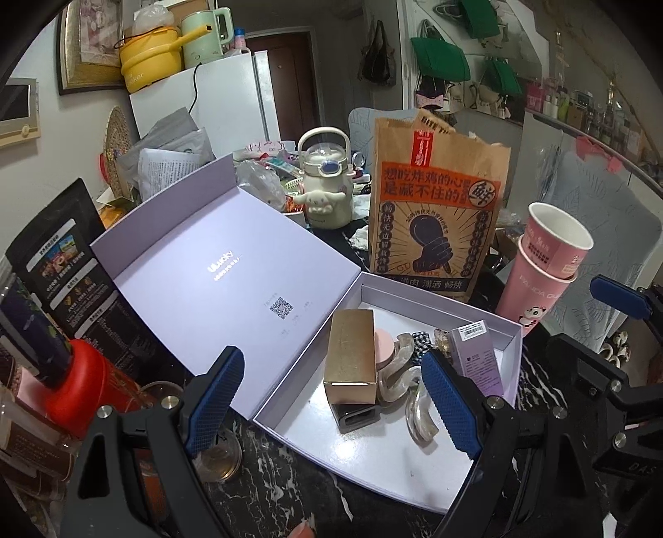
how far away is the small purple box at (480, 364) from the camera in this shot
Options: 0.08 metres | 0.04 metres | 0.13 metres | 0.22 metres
0.22 metres
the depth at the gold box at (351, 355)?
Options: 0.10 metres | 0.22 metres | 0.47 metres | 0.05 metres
0.22 metres
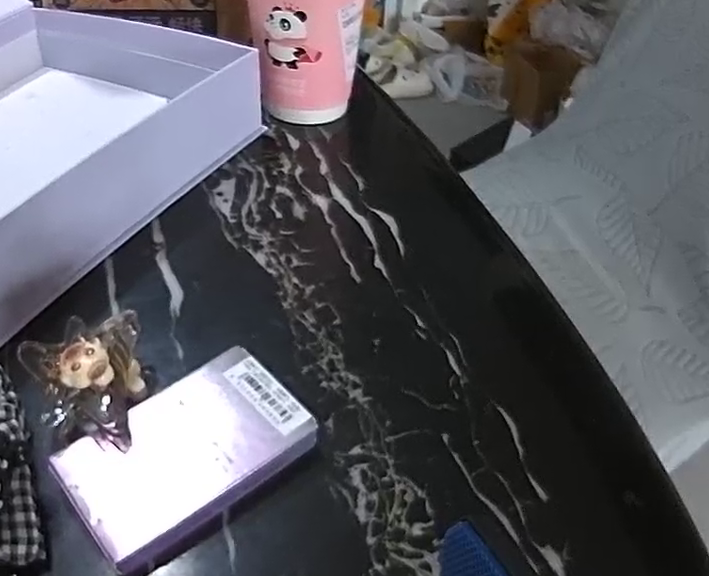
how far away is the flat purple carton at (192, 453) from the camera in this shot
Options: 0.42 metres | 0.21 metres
0.21 metres
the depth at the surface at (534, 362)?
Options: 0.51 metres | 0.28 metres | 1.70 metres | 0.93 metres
0.28 metres
